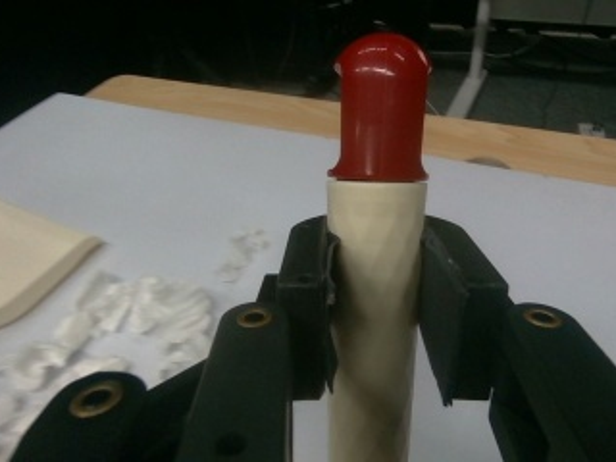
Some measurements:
Measured from the camera, the closer of point [106, 189] and point [543, 326] is point [543, 326].
Point [489, 131] appears at a camera distance of 0.418 m.
The distance from the camera to point [434, 106] is 1.576 m.
